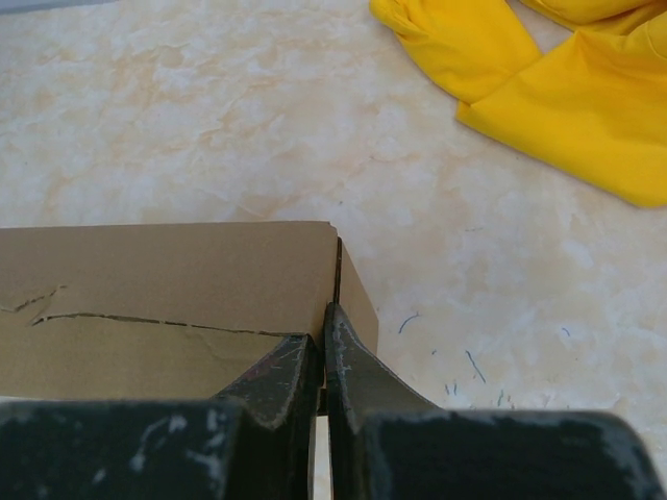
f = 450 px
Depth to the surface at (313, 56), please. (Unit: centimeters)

The camera is 41.0 centimeters from the surface at (313, 56).

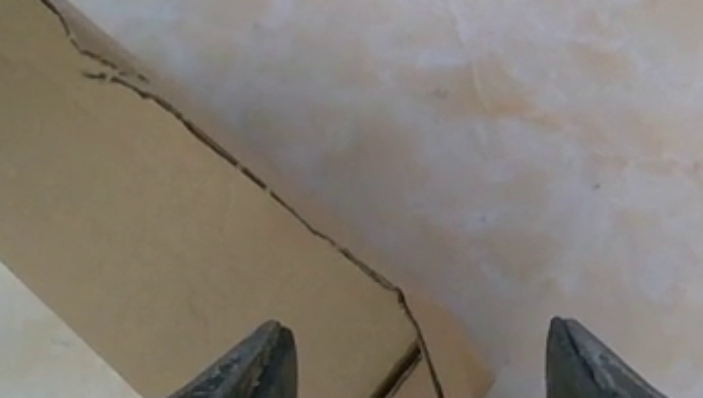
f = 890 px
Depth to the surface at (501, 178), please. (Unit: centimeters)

The camera is 41.1 centimeters from the surface at (501, 178).

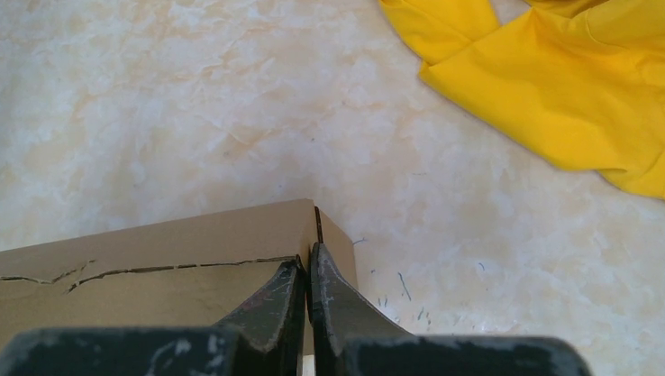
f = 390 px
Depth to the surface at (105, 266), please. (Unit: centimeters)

The camera is 17.0 centimeters from the surface at (105, 266).

